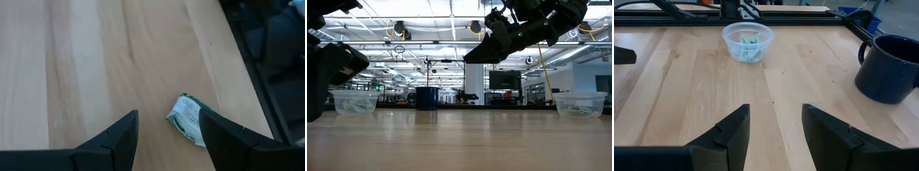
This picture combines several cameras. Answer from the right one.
<question>Could you work out how far sideways the hand needs to shift to line up with the dark blue handled mug @ x=890, y=66?</question>
<answer>Looks like 19.4cm to the right.</answer>
<question>Determine if the end effector, advanced 9cm along its pointing direction, would still be short of the dark blue handled mug @ x=890, y=66.</question>
<answer>yep</answer>
